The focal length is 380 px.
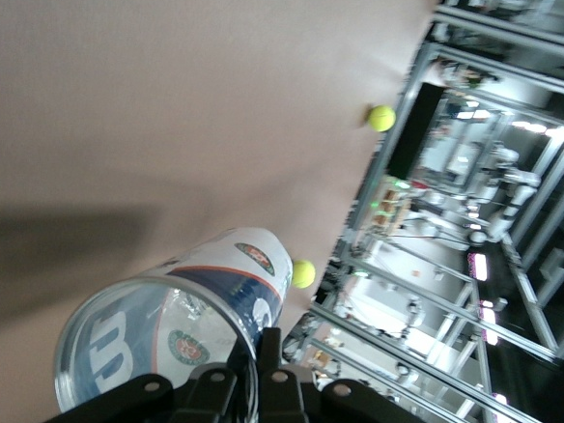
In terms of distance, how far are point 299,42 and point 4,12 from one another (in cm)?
33.9

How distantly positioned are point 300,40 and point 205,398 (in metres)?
0.44

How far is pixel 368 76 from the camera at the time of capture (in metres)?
0.84

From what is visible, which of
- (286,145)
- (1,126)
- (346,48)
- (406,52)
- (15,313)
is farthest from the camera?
(406,52)

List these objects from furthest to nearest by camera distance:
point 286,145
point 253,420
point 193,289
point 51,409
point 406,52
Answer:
point 406,52
point 286,145
point 51,409
point 193,289
point 253,420

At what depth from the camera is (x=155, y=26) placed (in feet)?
0.81

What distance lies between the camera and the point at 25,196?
21.3 centimetres

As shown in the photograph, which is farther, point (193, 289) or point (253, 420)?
point (193, 289)

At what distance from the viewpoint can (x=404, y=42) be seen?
104.1 centimetres

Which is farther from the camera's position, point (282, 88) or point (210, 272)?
point (282, 88)

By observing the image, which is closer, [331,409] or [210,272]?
[331,409]

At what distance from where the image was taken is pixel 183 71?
292 mm

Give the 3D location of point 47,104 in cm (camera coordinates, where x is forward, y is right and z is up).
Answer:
(20.4, -12.8, 5.8)

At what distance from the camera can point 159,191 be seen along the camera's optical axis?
12.81 inches

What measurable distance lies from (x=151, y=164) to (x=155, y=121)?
0.04 metres

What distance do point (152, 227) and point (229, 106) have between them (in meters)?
0.14

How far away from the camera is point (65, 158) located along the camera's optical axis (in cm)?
22.7

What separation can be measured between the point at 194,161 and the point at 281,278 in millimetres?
174

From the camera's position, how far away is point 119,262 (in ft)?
1.03

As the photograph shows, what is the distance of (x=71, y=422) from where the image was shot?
0.09m

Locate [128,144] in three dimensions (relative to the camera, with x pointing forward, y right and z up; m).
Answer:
(0.270, -0.110, 0.048)

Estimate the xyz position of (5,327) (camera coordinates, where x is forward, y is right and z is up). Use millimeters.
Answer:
(236, -178, -75)

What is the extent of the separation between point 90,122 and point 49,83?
3.5 centimetres
